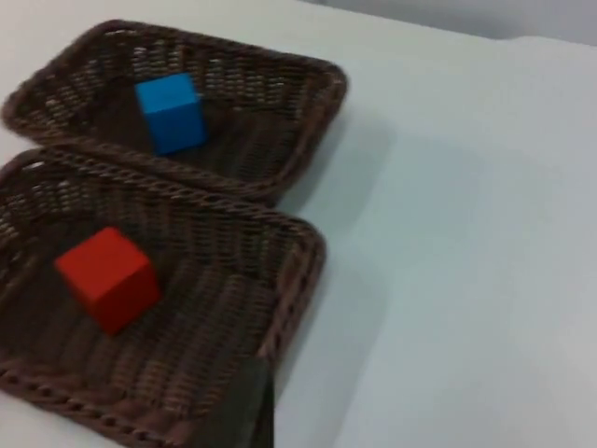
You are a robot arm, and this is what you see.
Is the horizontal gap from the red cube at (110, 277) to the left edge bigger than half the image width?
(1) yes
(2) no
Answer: 2
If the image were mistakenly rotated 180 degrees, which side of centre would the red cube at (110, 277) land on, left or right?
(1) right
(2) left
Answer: 1
